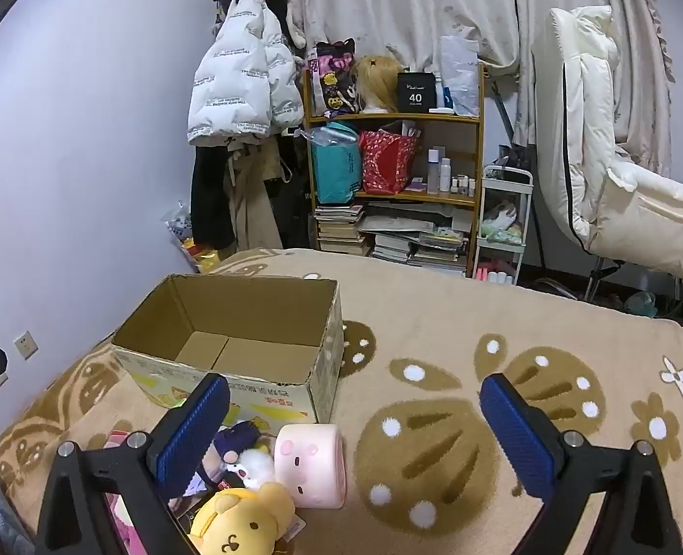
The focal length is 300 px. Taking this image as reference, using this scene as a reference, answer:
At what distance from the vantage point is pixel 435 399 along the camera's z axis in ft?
1.013

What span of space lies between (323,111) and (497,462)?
121.9 cm

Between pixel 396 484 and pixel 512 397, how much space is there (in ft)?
0.711

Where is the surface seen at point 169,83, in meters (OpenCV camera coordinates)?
(-0.806, -0.904, 0.993)

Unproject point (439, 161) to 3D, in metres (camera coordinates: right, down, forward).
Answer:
(0.381, -0.461, 1.071)

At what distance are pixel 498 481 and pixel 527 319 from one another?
0.291 m

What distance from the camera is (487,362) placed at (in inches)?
13.70

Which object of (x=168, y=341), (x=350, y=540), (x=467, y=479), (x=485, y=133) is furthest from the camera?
(x=485, y=133)

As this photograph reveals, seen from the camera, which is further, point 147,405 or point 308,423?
point 147,405

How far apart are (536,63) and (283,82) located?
97.6 centimetres

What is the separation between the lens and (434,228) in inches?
46.54

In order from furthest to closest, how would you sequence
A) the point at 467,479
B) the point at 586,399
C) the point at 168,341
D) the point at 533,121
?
the point at 533,121 → the point at 168,341 → the point at 586,399 → the point at 467,479

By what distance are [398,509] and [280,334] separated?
263mm

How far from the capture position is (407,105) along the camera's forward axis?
962 millimetres

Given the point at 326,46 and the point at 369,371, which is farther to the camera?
the point at 326,46

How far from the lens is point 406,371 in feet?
1.155

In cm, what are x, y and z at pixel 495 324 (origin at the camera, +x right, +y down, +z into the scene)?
(24.0, 7.1, 41.5)

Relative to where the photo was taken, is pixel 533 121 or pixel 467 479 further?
pixel 533 121

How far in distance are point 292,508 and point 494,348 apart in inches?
12.79

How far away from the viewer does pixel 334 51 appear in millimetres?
901

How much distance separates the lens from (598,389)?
264 mm

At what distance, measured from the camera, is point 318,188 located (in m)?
1.181

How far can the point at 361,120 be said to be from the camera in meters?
1.065
